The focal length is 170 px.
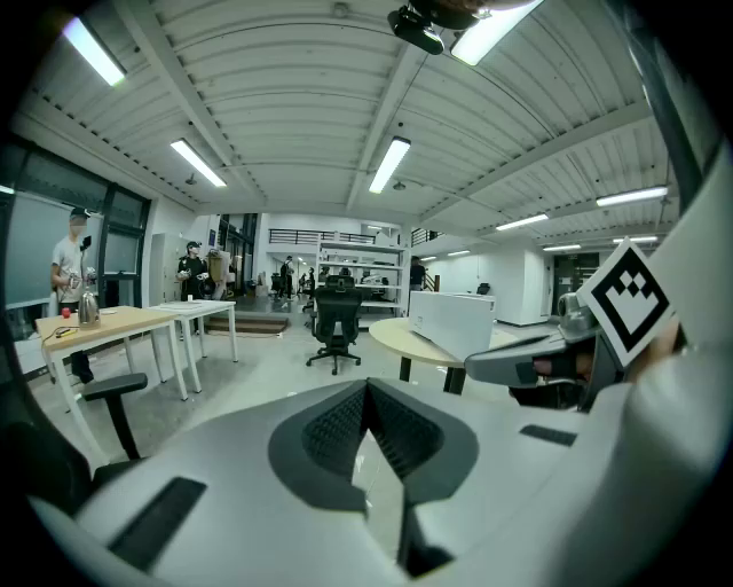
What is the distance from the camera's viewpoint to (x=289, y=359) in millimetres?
2112

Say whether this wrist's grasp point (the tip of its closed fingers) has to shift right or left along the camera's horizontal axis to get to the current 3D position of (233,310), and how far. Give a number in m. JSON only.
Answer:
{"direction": "left", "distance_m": 1.597}

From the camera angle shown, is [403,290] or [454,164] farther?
[403,290]

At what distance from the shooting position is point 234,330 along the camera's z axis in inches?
71.20

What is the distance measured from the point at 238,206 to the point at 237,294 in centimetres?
281.0

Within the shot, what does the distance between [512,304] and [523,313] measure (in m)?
0.446

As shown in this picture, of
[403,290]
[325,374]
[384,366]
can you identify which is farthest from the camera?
[403,290]

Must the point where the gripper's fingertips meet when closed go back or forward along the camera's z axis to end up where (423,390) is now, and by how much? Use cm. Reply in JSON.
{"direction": "back", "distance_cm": 3.2}

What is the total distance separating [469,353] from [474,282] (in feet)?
19.506

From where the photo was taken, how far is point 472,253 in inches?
215.59

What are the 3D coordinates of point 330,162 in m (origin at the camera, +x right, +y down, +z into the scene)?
(-0.528, -2.006, 2.246)

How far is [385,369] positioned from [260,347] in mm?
1857

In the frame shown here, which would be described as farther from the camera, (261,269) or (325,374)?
(261,269)

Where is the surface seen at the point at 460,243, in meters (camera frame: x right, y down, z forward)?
(3.283, -1.720, 5.381)

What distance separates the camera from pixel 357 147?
191.7 centimetres

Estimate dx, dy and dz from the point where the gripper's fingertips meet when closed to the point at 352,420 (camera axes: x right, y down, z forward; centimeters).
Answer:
(-1.5, 1.5, -2.9)

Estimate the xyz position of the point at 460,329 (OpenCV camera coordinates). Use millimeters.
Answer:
(384, 144, 636)

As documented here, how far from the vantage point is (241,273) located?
4834 mm

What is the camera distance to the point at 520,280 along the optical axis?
4083 mm

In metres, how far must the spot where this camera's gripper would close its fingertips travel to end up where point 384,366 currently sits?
2.213

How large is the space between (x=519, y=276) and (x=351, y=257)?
4.891 meters

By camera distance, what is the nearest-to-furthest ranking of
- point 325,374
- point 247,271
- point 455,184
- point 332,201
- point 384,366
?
1. point 325,374
2. point 384,366
3. point 455,184
4. point 332,201
5. point 247,271

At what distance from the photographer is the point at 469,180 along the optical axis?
94.04 inches

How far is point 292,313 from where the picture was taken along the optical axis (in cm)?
383.2

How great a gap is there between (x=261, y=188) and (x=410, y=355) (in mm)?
3918

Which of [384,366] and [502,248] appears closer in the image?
[384,366]

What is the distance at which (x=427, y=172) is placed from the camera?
2.373 metres
